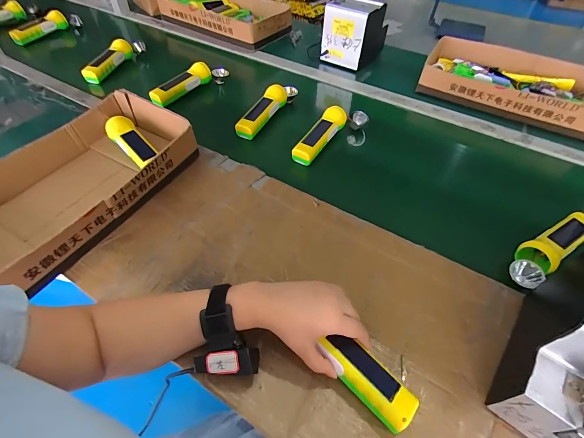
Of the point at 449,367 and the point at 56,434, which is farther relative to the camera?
the point at 449,367

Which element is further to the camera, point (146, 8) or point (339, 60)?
point (146, 8)

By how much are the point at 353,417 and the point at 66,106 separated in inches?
33.43

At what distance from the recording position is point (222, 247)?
1.588ft

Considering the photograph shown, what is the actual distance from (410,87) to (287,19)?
46.0cm

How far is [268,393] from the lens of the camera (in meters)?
0.365

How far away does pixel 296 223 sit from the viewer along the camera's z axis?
0.524 m

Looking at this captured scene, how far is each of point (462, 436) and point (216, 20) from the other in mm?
1097

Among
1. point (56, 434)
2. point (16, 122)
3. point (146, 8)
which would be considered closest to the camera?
point (56, 434)

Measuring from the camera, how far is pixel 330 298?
13.79 inches

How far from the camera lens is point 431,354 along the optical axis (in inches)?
15.47

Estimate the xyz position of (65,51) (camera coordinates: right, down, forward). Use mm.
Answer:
(-733, -544, 1007)

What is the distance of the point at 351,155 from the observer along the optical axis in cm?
84.4

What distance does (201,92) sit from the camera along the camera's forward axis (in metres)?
0.809

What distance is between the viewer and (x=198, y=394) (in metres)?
0.554

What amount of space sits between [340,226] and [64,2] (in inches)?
56.31

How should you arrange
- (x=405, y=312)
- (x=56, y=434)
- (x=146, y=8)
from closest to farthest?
(x=56, y=434)
(x=405, y=312)
(x=146, y=8)

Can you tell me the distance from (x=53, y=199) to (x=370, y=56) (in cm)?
85.1

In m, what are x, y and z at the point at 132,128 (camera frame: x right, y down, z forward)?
(-0.307, -0.175, 0.599)

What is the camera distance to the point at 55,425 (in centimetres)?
20.4

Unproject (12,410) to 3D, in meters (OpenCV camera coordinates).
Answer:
(-0.174, 0.119, 0.194)

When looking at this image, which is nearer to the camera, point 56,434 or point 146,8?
point 56,434

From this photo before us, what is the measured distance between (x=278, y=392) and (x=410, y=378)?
6.39 inches
